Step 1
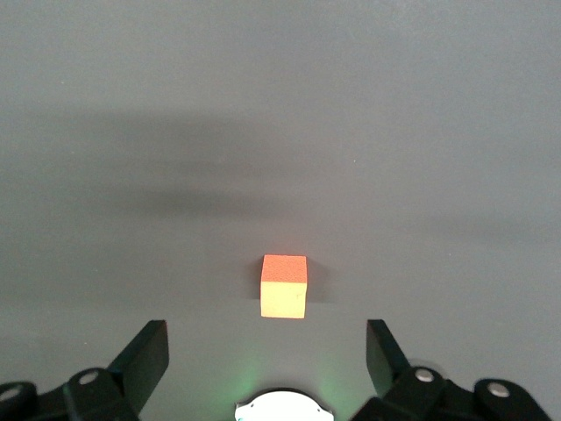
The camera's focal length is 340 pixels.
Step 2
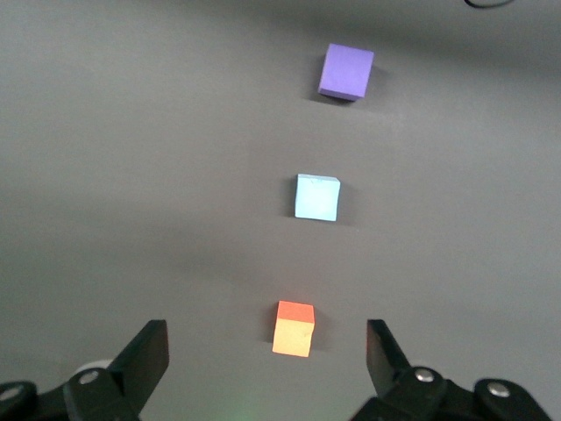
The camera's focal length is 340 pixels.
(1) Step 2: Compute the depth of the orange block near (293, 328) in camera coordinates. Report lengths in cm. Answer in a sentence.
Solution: The distance from the camera to the orange block near (293, 328) is 54.5 cm.
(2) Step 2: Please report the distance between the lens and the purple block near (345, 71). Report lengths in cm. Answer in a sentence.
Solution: The purple block near (345, 71) has a depth from the camera of 47.1 cm.
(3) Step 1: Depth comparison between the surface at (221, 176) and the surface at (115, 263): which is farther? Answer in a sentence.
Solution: Out of the surface at (221, 176) and the surface at (115, 263), the one further from the camera is the surface at (115, 263).
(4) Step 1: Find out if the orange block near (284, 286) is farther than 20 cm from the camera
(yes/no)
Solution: yes
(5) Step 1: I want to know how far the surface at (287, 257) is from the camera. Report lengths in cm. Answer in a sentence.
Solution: The z-distance from the camera to the surface at (287, 257) is 48.7 cm.
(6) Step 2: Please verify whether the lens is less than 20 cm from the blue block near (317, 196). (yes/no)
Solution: no
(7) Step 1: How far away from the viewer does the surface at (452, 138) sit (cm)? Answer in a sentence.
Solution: The camera's distance to the surface at (452, 138) comes out to 40.5 cm.
